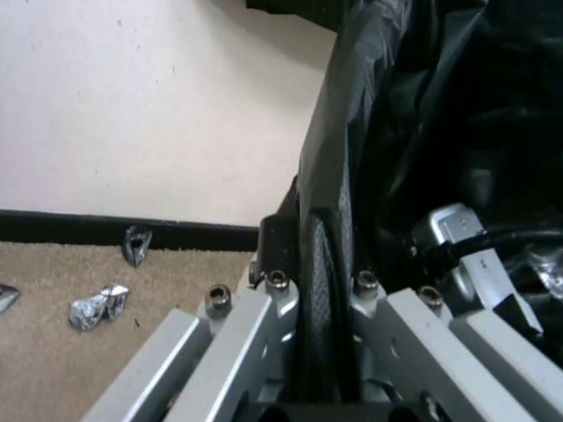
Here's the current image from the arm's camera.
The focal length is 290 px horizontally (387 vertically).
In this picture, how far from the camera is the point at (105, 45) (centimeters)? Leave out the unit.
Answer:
42.7
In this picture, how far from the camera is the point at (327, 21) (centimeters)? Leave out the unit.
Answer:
42.0
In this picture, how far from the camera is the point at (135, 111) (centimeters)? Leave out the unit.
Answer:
48.3
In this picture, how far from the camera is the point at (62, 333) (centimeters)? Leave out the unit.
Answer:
46.8
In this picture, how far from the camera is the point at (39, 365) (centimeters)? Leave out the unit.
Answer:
43.2
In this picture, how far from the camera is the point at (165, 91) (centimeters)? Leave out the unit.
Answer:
47.8
